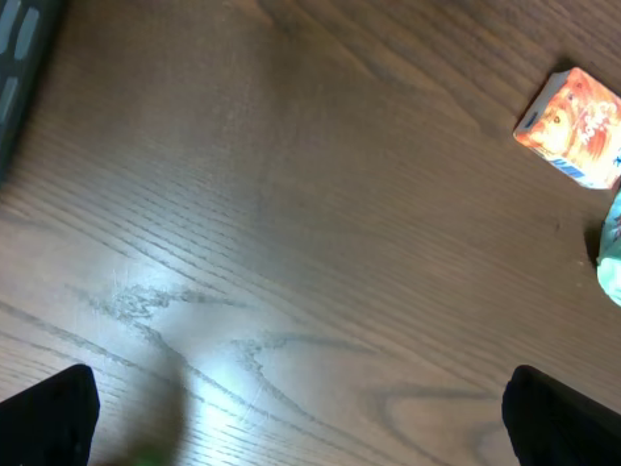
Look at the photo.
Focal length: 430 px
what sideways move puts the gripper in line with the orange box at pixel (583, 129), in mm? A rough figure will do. right 188
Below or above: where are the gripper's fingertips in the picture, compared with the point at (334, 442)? above
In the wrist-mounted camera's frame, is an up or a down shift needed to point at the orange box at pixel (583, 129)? up
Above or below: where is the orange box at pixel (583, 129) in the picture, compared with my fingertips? above
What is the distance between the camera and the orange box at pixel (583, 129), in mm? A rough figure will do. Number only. 279
